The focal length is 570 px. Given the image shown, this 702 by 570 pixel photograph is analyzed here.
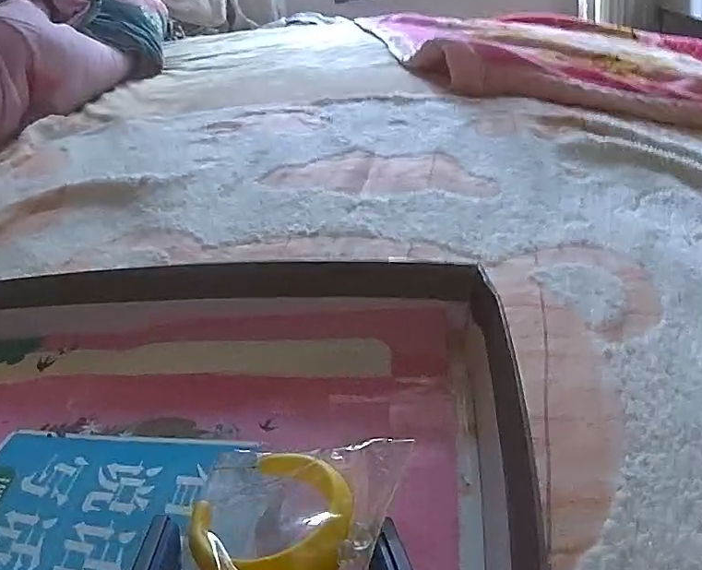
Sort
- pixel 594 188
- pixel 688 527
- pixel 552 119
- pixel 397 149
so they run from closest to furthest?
pixel 688 527 → pixel 594 188 → pixel 397 149 → pixel 552 119

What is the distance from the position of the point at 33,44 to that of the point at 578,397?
847 mm

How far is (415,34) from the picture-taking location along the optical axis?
111.6 cm

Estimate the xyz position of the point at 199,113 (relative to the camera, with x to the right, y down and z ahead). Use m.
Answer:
(-0.178, -0.216, 0.662)

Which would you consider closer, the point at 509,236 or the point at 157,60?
the point at 509,236

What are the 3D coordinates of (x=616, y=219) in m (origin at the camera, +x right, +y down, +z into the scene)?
(0.187, -0.053, 0.368)

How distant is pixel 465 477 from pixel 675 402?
0.356 ft

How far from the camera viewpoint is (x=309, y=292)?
252mm

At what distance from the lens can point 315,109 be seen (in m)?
0.604

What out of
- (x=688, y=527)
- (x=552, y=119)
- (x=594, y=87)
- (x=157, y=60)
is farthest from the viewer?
(x=157, y=60)

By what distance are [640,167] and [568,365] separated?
30.3 cm

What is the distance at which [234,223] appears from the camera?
1.240 feet

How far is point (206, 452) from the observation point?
198mm

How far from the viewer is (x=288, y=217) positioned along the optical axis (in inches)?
14.92

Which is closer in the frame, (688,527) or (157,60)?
(688,527)

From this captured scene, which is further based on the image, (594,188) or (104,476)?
(594,188)

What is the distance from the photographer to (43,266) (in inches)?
14.25

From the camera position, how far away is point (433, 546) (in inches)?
6.42

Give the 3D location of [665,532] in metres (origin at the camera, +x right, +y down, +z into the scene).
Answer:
(0.113, 0.078, 0.161)

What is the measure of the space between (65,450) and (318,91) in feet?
1.934

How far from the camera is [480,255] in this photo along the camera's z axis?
1.075ft

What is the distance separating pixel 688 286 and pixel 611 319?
0.246ft

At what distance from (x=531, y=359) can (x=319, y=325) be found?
97 mm
